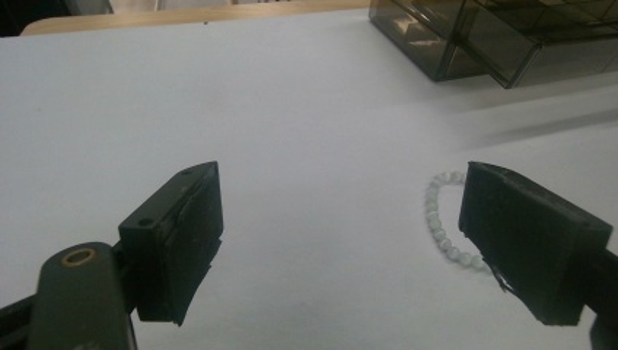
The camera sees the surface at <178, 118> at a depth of 8.9 inches.
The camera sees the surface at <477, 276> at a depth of 6.0 inches.
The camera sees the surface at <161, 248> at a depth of 2.6 inches.
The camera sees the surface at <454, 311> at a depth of 5.5 inches.
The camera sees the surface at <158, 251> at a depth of 2.6 inches.
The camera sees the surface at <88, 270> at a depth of 2.3 inches.
